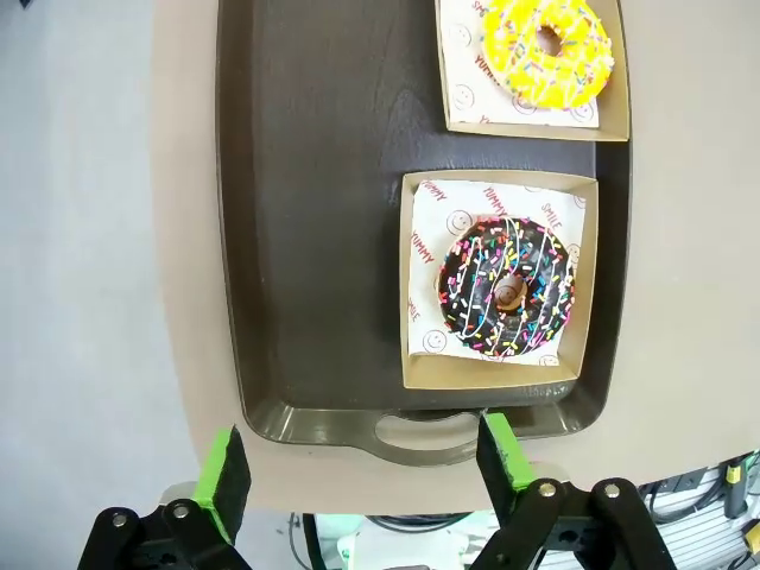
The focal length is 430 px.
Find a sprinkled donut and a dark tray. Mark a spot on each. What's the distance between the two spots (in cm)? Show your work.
Sprinkled donut: at (496, 248), depth: about 26.6 cm
Dark tray: at (330, 107), depth: about 28.1 cm
Offset in the image plane: about 14.8 cm
Depth offset = 28.1 - 26.6 = 1.5 cm
Straight-line distance = sqrt(offset in the image plane^2 + depth offset^2) = sqrt(14.8^2 + 1.5^2) = 14.9 cm
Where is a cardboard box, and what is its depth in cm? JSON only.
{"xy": [425, 371], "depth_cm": 30.2}
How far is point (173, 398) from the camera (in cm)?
42.7
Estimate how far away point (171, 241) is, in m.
0.310
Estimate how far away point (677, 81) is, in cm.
26.6
